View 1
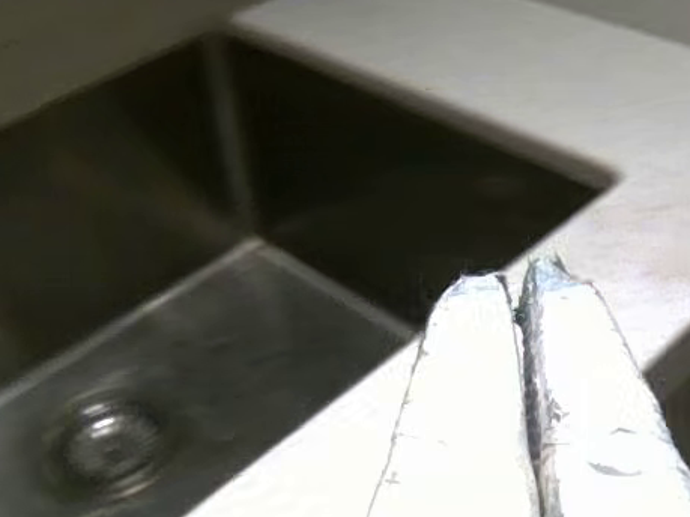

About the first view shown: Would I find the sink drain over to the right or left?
left
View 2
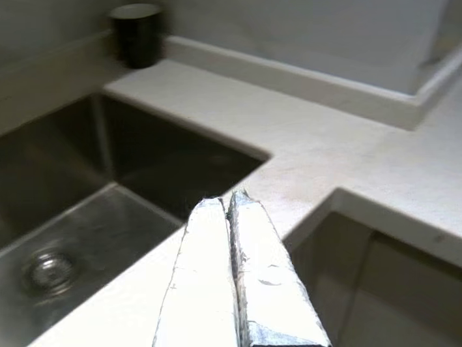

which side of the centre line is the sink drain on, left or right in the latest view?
left
